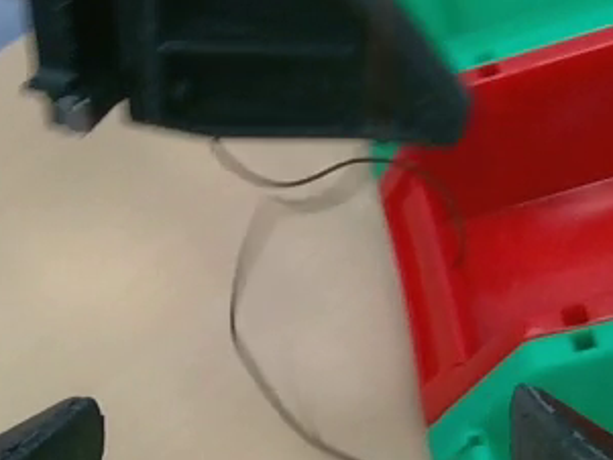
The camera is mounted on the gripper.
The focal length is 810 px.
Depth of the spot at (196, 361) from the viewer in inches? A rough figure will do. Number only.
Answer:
15
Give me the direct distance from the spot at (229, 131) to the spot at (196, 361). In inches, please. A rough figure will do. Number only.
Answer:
7
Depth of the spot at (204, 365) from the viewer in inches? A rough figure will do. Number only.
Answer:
15
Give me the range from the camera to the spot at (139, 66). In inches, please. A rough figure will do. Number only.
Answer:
8
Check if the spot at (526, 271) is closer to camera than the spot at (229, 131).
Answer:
no
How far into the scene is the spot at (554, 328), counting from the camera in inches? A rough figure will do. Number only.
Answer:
9
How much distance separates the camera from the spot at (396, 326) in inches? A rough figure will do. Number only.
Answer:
14
